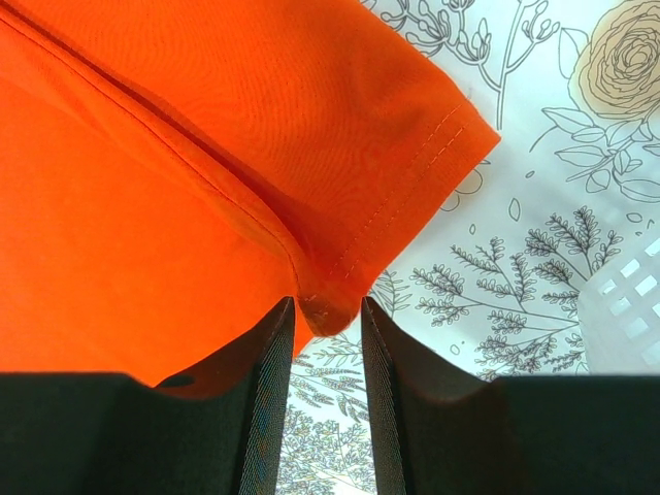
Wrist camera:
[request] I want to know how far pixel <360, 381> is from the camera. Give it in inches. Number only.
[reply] 8.5
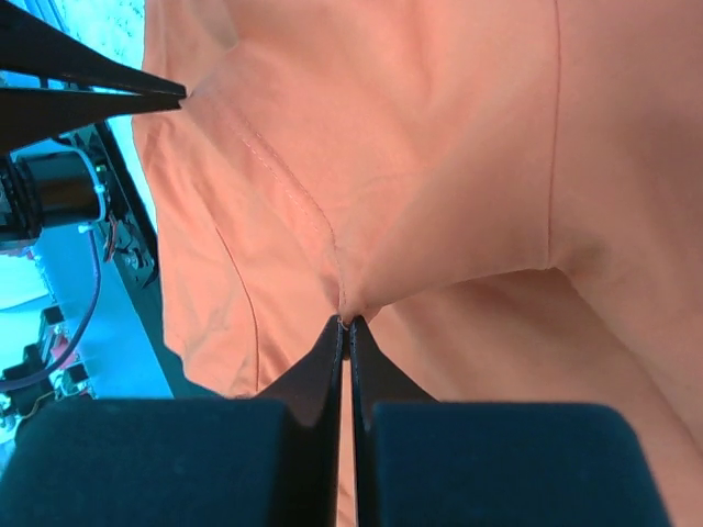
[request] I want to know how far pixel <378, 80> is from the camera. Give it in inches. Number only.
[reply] 6.0
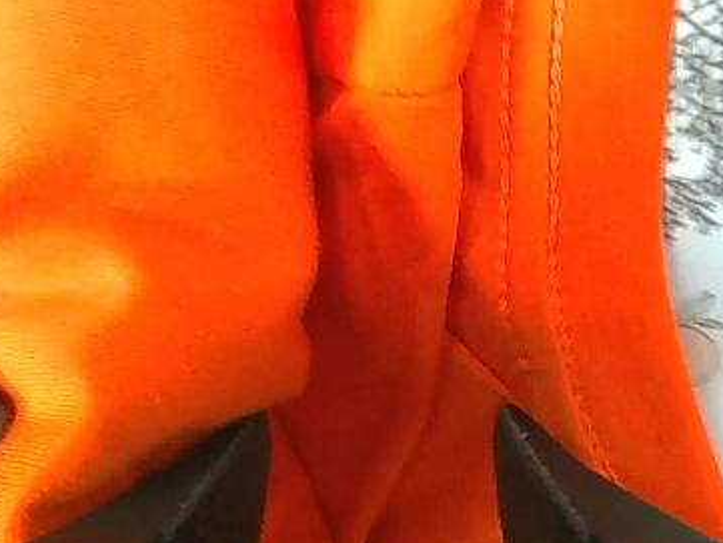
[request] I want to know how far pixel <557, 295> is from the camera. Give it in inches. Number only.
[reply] 4.8
